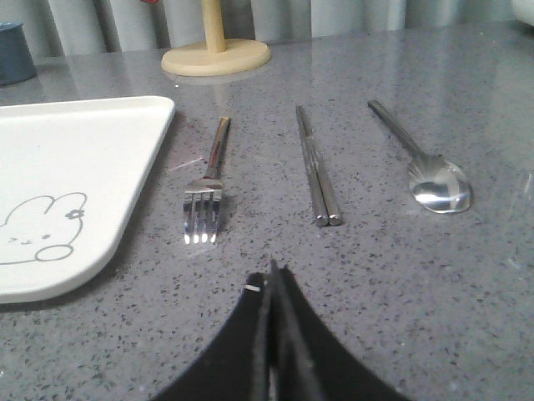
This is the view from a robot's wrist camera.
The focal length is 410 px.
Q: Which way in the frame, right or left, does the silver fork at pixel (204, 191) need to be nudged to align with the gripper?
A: right
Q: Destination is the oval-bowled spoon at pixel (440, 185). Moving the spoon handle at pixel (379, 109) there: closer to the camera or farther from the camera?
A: closer
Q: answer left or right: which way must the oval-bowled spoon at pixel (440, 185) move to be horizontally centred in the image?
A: left
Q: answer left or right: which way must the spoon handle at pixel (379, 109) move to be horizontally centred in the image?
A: left
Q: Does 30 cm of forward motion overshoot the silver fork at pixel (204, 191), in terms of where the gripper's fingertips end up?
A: Yes
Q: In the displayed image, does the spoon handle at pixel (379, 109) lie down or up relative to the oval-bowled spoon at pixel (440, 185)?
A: up
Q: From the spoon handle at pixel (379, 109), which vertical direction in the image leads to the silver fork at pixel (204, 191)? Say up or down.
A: down
